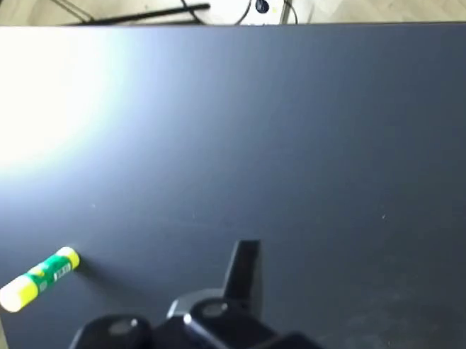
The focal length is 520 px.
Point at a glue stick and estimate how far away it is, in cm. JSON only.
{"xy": [40, 278], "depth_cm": 64.8}
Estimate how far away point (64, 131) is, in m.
0.650
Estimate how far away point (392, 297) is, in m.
0.636
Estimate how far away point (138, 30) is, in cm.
58.2
